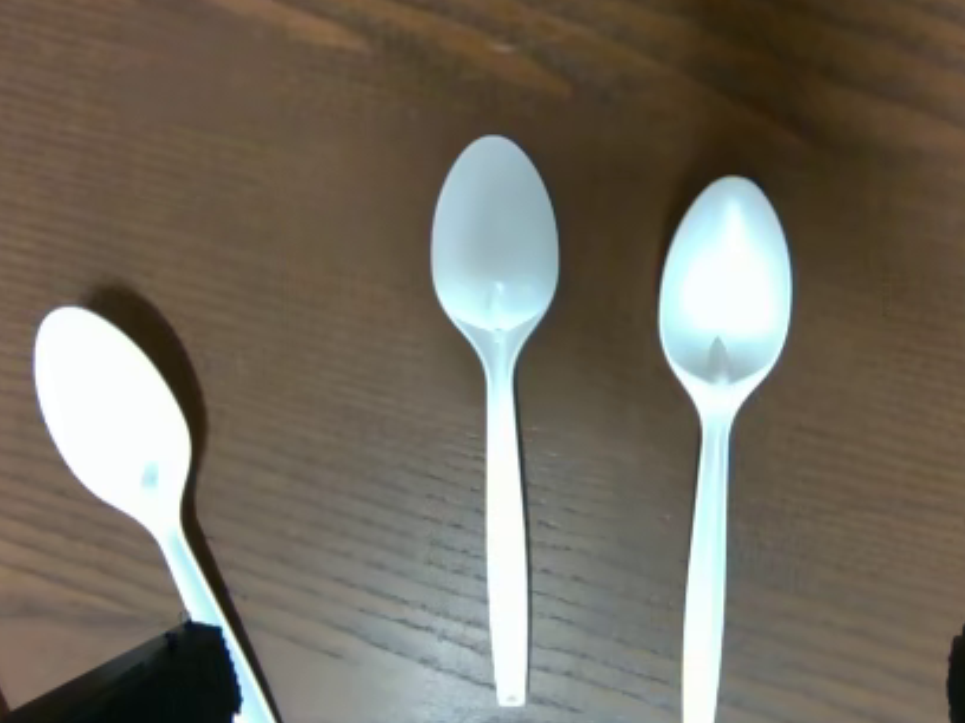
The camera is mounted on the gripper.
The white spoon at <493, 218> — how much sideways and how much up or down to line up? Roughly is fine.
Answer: Left 25 mm / up 20 mm
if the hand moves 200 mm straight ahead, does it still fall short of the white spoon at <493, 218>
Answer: No
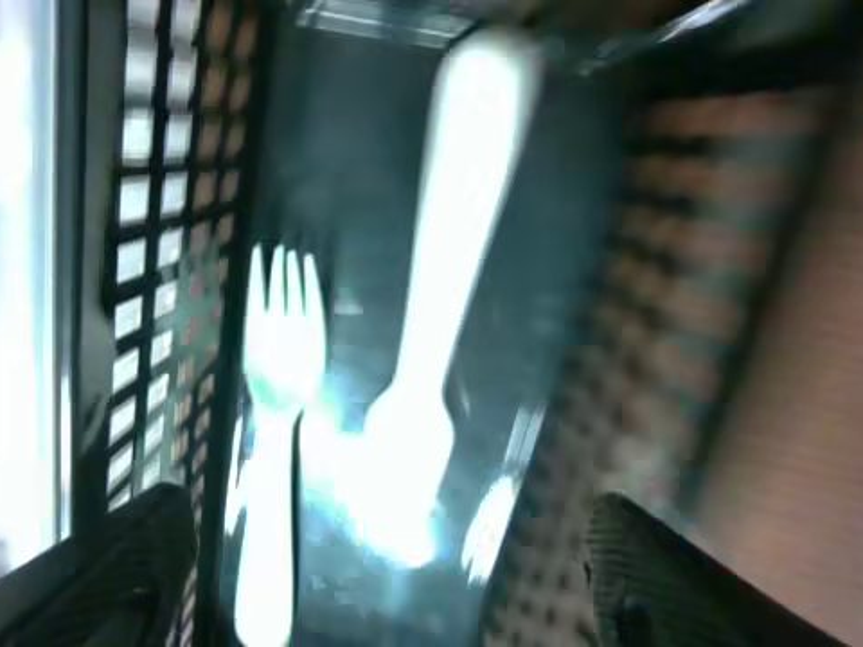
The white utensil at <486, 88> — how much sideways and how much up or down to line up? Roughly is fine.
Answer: Right 29 mm / up 62 mm
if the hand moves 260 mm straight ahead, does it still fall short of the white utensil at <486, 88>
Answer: No
